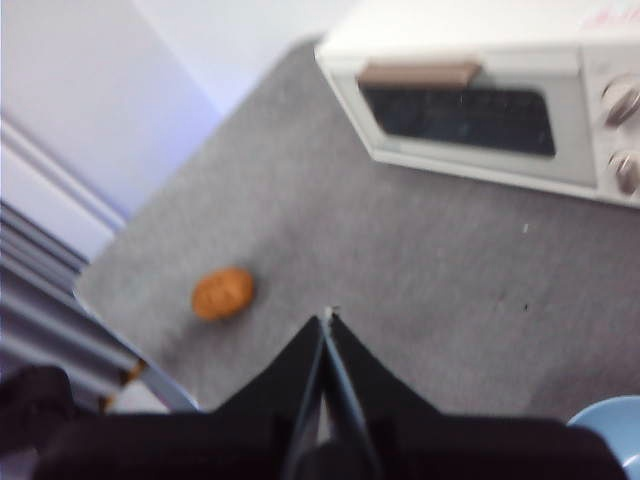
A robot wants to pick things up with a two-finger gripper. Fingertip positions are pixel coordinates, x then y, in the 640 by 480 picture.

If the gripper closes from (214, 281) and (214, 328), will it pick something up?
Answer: Yes

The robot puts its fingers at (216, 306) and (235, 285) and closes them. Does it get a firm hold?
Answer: No

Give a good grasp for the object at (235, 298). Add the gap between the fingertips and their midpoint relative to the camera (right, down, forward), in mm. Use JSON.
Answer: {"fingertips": [[201, 322], [248, 270]], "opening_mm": 90, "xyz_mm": [-136, 77, 601]}

